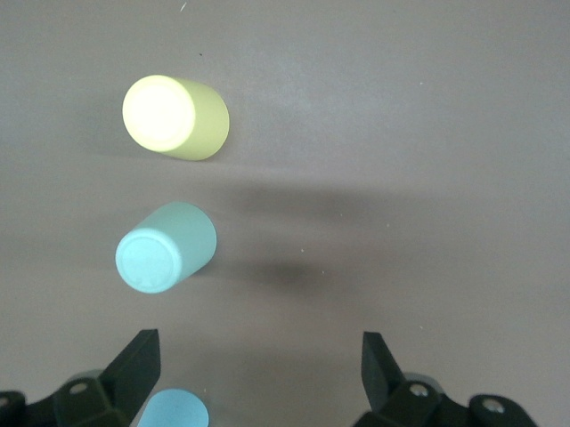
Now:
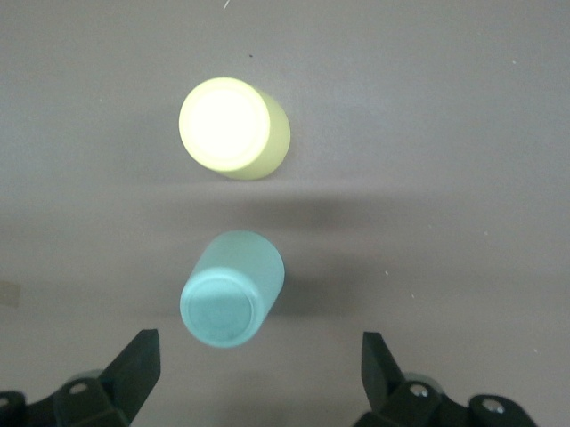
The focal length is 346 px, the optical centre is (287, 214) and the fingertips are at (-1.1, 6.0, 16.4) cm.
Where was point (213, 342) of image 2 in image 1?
[138, 287]
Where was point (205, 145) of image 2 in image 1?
[142, 128]
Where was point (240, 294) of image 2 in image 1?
[165, 252]
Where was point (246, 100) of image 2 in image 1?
[175, 96]
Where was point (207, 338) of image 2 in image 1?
[134, 283]
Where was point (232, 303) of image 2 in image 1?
[157, 259]
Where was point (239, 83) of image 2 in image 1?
[171, 81]
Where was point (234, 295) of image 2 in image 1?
[159, 252]
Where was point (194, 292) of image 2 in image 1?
[127, 245]
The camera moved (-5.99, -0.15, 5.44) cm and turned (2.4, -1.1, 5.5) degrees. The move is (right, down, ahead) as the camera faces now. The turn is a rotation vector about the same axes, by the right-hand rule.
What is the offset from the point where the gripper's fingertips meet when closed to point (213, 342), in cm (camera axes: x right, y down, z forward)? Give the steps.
Same point in image 1: (138, 287)
Lens distortion: small
Corrected for the turn = (138, 287) rotated by (-2.4, 1.1, -5.5) degrees = (153, 315)
Shift in x = 153 - 213 = -60 px
Pixels from centre = 153 - 287 = -134 px
Depth = (focal length * move right - pixels from centre * move ahead) / shift = (346 * (-5.99) - (-134) * 5.44) / (-60) = (-2072.54 - (-728.96)) / (-60) = -1343.58 / (-60) = 22.4 cm
Right of the camera = (x - centre x) * depth / focal length = (213 - 287) * 22.4 / 346 = -4.8 cm
Down from the camera = (y - centre y) * depth / focal length = (342 - 214) * 22.4 / 346 = 8.3 cm
From the fingertips = (right, down, depth) - fingertips = (-4.8, 8.3, 22.4) - (-1.1, 6.0, 16.4) = (-3.7, 2.3, 6.0) cm
Would closing now pinch that exact spot? no
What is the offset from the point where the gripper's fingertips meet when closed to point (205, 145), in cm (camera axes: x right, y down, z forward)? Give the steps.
Same point in image 1: (142, 128)
Lens distortion: small
Corrected for the turn = (142, 128) rotated by (-2.4, 1.1, -5.5) degrees = (144, 158)
Shift in x = 144 - 205 = -61 px
Pixels from centre = 144 - 287 = -143 px
Depth = (focal length * move right - pixels from centre * move ahead) / shift = (346 * (-5.99) - (-143) * 5.44) / (-61) = (-2072.54 - (-777.92)) / (-61) = -1294.62 / (-61) = 21.2 cm
Right of the camera = (x - centre x) * depth / focal length = (205 - 287) * 21.2 / 346 = -5.0 cm
Down from the camera = (y - centre y) * depth / focal length = (145 - 214) * 21.2 / 346 = -4.2 cm
From the fingertips = (right, down, depth) - fingertips = (-5.0, -4.2, 21.2) - (-1.1, 6.0, 16.4) = (-3.9, -10.2, 4.8) cm
Would closing now pinch that exact spot? no
